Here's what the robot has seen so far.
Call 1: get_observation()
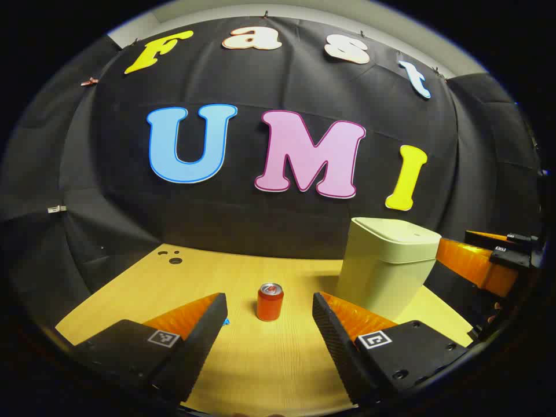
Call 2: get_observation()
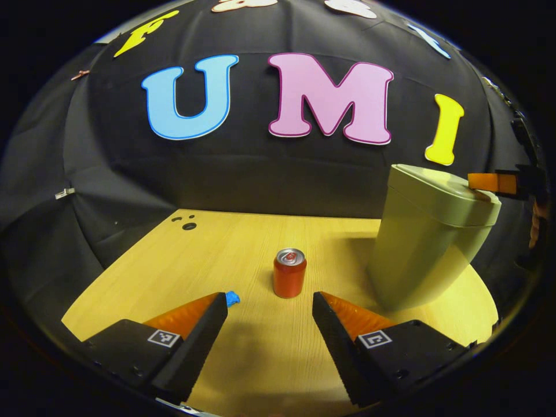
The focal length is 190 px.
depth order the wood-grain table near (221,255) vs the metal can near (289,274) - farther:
The wood-grain table
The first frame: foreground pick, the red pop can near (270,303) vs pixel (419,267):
Pixel (419,267)
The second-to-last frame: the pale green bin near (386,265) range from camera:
288 millimetres
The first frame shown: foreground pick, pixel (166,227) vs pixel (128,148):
Pixel (128,148)
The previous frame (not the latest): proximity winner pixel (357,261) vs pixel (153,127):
Pixel (357,261)
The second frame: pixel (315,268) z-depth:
434 millimetres
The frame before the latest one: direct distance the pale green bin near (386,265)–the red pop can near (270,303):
268 millimetres
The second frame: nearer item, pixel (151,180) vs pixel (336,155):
Pixel (336,155)
